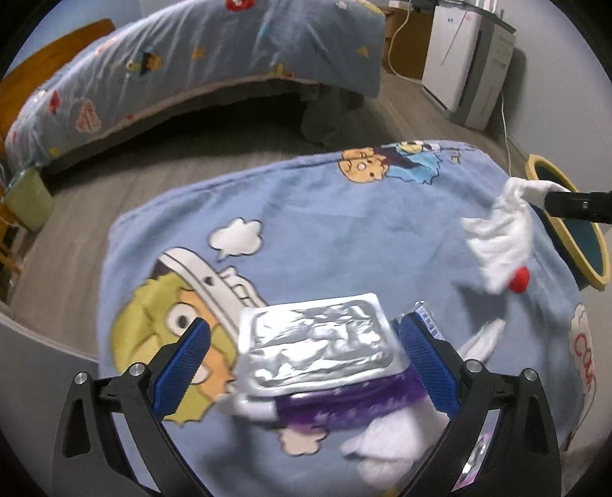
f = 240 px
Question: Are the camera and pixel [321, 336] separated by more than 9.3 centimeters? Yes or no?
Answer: Yes

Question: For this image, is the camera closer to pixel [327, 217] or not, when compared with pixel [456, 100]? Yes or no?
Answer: Yes

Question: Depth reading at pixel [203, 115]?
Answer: 76.6 centimeters

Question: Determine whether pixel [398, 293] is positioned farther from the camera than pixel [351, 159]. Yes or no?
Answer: No

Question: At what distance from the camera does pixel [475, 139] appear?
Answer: 72.3 centimeters

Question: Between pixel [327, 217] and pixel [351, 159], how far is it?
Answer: 8.3 centimeters

